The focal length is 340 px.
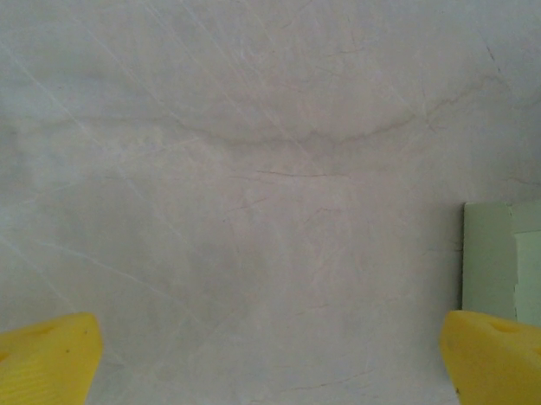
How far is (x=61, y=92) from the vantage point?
10.4 centimetres

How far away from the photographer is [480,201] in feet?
0.630

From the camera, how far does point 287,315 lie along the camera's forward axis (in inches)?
5.46

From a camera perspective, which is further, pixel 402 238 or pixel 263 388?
pixel 402 238

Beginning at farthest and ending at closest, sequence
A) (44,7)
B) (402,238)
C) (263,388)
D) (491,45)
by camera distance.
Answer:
(491,45) → (402,238) → (263,388) → (44,7)

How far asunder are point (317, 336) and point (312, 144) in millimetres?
81

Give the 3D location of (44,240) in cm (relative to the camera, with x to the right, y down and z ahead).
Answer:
(-6.9, 1.2, 10.2)

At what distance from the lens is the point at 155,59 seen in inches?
4.57

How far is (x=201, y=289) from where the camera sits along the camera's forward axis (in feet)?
0.405

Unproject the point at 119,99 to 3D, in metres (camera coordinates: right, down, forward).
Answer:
(-0.050, -0.034, 0.111)

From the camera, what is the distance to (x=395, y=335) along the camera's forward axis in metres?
0.164

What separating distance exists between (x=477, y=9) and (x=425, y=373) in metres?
0.201

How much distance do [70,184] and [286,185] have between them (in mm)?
77

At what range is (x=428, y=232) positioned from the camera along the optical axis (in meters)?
0.174

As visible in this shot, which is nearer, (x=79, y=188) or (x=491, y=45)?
(x=79, y=188)

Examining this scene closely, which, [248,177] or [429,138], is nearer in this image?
[248,177]

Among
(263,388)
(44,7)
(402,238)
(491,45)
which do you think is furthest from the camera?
(491,45)

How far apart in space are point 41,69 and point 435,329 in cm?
20.3

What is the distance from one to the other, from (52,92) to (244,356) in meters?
0.113

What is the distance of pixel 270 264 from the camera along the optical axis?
135 mm

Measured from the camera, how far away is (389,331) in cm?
16.3

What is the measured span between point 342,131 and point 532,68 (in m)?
0.158

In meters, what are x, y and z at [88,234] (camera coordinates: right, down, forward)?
(-0.058, 0.010, 0.108)
